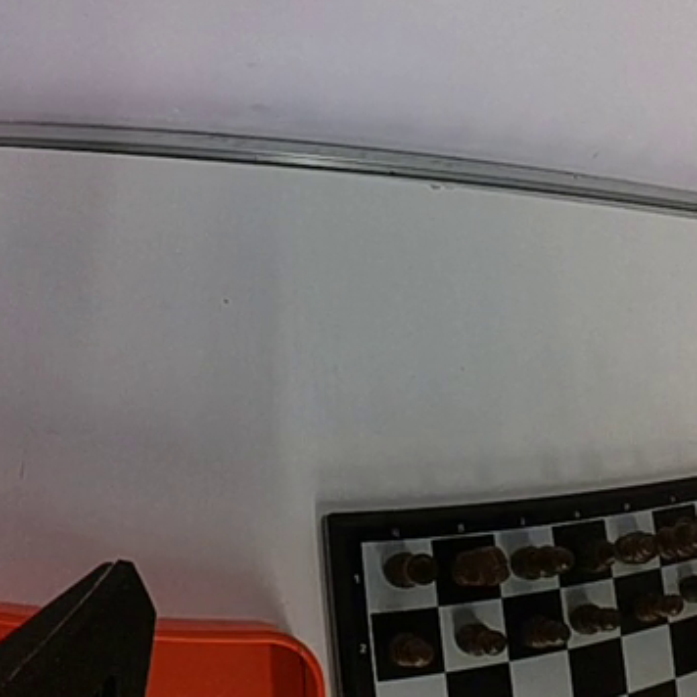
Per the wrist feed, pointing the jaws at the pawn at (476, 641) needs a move down.
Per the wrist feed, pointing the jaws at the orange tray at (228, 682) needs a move down.
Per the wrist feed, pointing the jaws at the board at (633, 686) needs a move down.
